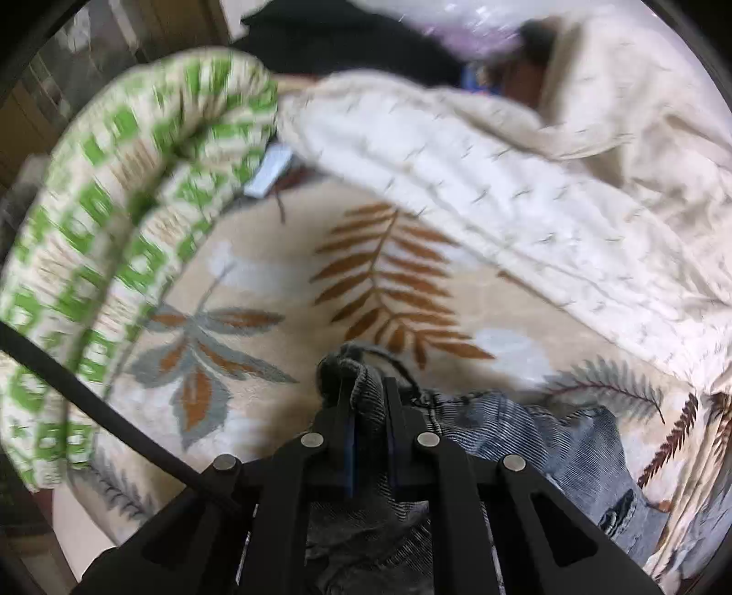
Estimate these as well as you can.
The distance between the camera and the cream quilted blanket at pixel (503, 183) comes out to 23.9 cm.
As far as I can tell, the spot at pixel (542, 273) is 22.5 cm from the camera.
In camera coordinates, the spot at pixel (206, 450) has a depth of 18.1 cm.
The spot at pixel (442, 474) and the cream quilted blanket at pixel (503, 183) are 27.6 cm apart.
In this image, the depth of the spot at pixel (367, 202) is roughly 24.9 cm.
